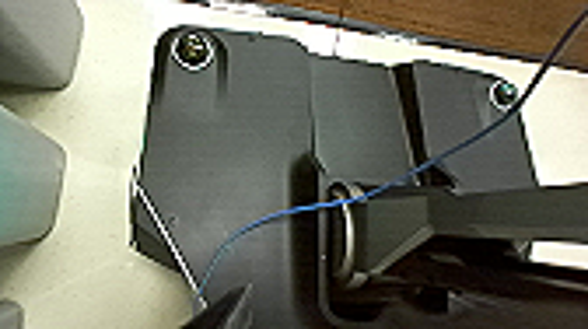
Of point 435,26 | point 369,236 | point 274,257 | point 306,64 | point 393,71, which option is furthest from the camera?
point 435,26

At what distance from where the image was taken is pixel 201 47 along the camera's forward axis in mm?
449

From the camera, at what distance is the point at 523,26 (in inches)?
39.82

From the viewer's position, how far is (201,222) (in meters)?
0.389

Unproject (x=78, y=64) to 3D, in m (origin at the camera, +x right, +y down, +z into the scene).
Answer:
(-0.409, -0.190, 0.603)

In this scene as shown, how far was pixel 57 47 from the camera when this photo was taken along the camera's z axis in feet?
2.126

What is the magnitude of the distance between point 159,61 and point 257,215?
24.8 cm

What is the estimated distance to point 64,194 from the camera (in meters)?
0.492

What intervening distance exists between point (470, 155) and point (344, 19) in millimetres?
525

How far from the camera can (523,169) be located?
567 mm

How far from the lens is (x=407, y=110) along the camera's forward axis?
55.7 centimetres

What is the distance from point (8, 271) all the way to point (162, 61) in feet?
1.432

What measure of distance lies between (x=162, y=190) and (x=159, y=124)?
88mm

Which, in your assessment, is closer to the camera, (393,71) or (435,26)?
(393,71)

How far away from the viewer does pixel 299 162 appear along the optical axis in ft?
1.438

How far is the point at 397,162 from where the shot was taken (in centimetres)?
52.7

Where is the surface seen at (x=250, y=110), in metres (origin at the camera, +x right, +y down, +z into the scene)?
(-0.062, -0.077, 0.450)

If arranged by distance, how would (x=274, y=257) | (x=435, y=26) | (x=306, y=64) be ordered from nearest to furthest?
(x=274, y=257), (x=306, y=64), (x=435, y=26)

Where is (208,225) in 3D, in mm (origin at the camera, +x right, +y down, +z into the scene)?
(-105, 75, 389)

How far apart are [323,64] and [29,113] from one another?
0.524 metres

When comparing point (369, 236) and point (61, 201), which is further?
point (61, 201)

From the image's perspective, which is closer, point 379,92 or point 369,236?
point 369,236

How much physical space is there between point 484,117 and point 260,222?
45.3 cm
